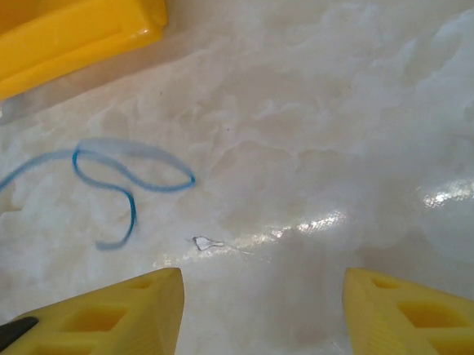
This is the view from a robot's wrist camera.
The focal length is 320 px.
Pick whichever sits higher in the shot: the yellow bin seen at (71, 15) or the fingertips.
the yellow bin seen at (71, 15)

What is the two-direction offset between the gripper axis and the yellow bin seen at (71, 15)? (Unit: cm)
9.2 cm left, 6.9 cm up

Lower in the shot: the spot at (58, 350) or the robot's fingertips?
the spot at (58, 350)

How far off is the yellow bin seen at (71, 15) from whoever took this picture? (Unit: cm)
roughly 15.4 cm

